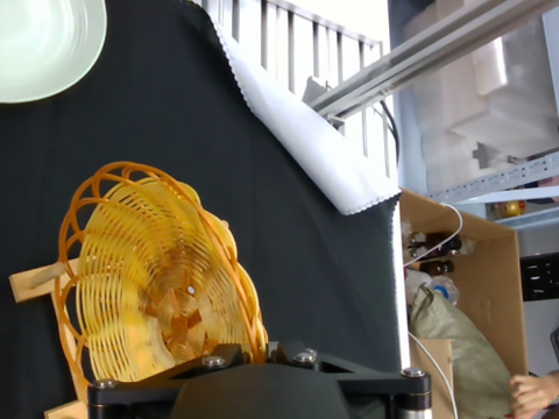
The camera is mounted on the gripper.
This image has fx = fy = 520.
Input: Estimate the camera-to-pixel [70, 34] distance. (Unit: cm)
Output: 48.1 cm
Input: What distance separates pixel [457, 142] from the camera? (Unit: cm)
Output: 181.6 cm
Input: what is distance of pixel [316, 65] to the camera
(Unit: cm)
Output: 67.9 cm
